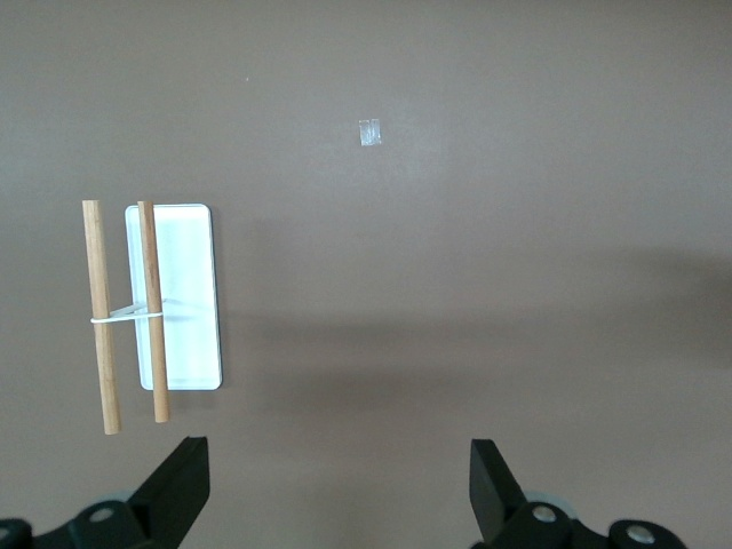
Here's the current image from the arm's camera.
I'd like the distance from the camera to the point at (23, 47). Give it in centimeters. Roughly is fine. 54 cm
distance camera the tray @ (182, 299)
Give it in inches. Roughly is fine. 22 in
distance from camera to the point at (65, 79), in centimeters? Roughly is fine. 54 cm
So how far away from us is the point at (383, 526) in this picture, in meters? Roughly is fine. 0.60 m
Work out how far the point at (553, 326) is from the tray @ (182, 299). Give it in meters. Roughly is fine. 0.48 m
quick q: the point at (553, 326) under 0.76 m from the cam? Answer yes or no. Yes
